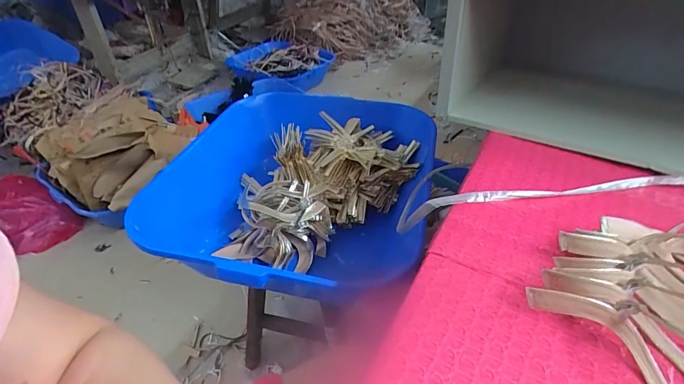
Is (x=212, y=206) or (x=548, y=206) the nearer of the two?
(x=548, y=206)

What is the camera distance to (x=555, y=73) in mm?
759

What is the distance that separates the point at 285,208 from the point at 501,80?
1.616ft

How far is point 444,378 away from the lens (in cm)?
31.6

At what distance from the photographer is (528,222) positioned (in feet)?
1.49

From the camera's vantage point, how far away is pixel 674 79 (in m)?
0.64

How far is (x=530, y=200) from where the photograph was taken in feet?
1.59

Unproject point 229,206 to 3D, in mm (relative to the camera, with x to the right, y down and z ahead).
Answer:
(-264, 34, 916)

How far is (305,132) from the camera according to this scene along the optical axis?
971 millimetres

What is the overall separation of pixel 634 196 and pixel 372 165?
49.0cm

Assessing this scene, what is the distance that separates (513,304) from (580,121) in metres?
0.56

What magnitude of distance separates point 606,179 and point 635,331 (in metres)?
0.26

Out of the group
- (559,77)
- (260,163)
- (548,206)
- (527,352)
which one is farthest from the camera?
(260,163)

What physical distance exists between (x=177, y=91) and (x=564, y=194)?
8.851 feet

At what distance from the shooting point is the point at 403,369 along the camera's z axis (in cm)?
32.1

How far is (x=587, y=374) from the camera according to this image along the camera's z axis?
12.48 inches

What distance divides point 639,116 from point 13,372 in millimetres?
897

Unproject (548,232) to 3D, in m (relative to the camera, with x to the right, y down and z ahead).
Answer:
(0.234, 0.045, 0.443)

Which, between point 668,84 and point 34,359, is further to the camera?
point 668,84

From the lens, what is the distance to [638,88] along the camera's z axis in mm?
672

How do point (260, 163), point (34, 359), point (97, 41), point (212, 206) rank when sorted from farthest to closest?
point (97, 41) > point (260, 163) > point (212, 206) > point (34, 359)

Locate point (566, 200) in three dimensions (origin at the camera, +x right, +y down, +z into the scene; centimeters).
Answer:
(27.8, 1.1, 48.4)
